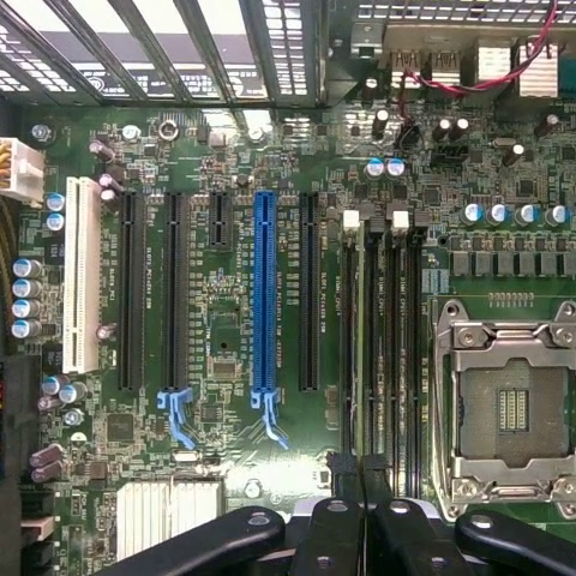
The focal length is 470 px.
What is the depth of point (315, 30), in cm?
16.4
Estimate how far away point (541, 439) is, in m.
0.223
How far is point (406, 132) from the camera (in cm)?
21.1
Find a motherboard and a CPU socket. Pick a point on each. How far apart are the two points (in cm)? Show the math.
Motherboard: at (345, 279), depth ≈ 22.4 cm
CPU socket: at (513, 413), depth ≈ 22.3 cm
Gap in the image plane ≈ 10.2 cm
Depth gap = 22.4 - 22.3 = 0.1 cm
Distance = √(gap in the image plane² + depth gap²) = √(10.2² + 0.1²) = 10.2 cm
